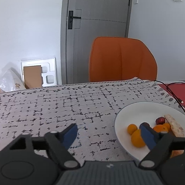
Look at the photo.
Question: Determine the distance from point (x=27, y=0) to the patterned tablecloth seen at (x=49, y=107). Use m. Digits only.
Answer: 1.52

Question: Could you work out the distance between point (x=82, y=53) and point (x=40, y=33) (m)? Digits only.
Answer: 0.59

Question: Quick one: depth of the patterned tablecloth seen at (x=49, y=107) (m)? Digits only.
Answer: 0.36

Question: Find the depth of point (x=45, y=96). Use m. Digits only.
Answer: 0.41

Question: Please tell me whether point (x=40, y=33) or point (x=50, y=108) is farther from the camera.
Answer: point (x=40, y=33)

